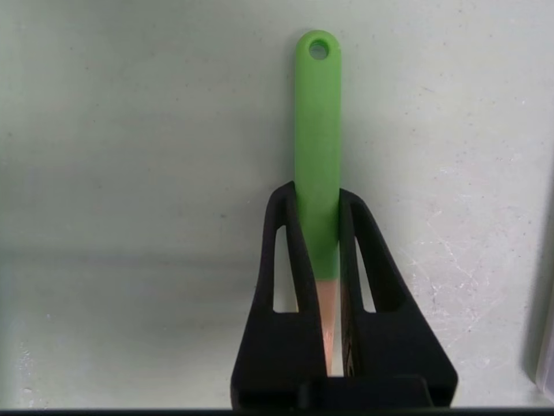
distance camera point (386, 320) 7.9 centimeters
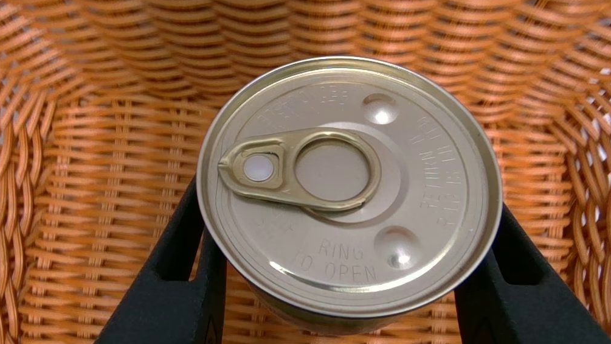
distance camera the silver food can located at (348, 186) 8.8 centimeters
